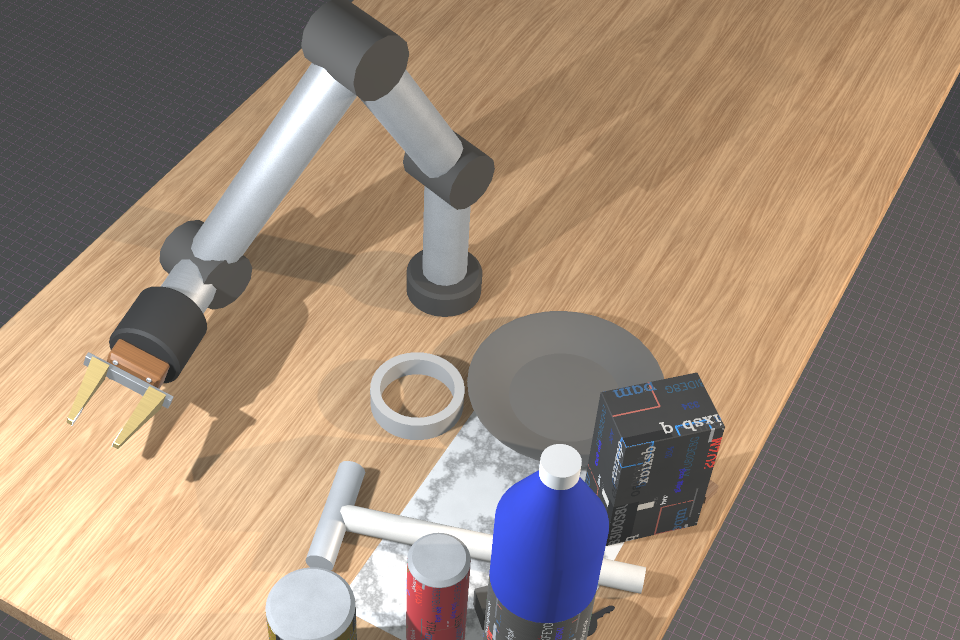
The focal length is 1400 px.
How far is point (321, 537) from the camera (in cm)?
129.9
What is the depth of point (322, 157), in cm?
168.6
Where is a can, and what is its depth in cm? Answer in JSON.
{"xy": [437, 588], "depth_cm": 115.1}
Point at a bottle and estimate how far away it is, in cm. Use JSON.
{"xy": [546, 553], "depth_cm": 104.2}
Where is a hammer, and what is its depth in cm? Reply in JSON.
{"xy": [410, 529], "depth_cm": 131.1}
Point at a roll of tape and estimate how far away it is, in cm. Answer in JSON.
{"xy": [419, 367], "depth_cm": 146.0}
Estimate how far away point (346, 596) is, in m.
1.163
